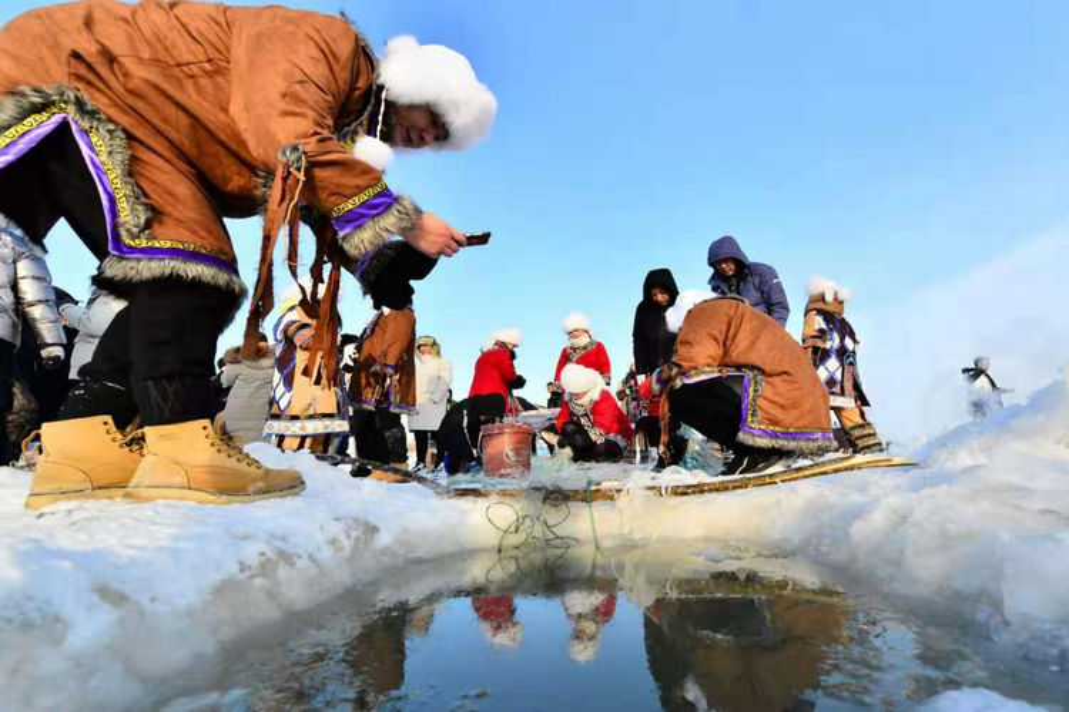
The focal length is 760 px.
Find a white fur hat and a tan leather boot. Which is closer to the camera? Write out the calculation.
White fur hat: pixel (439, 89), depth: about 149.0 cm
Tan leather boot: pixel (204, 469), depth: about 131.3 cm
Compare the depths: 131.3 < 149.0
Closer: tan leather boot
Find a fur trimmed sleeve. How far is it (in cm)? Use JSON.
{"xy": [307, 116], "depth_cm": 128.9}
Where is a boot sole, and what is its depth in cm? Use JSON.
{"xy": [203, 494], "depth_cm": 129.9}
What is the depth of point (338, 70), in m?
1.385
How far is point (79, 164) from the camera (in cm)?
130.9
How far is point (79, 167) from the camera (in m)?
1.310
